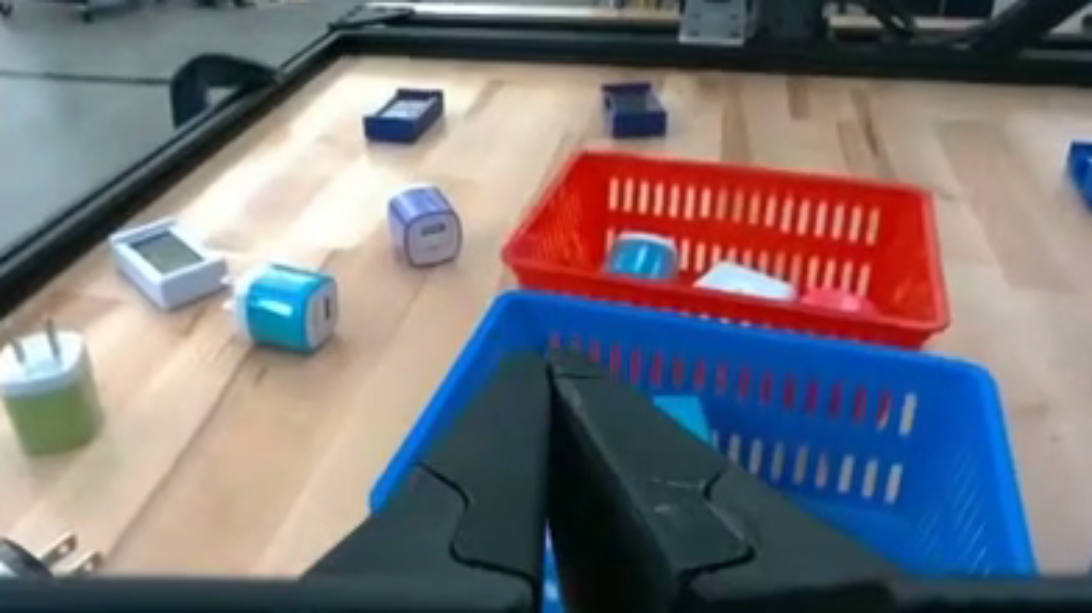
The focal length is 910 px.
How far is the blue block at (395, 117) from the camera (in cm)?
60.7
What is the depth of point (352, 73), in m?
0.715
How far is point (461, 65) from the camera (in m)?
0.729
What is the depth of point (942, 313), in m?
0.285
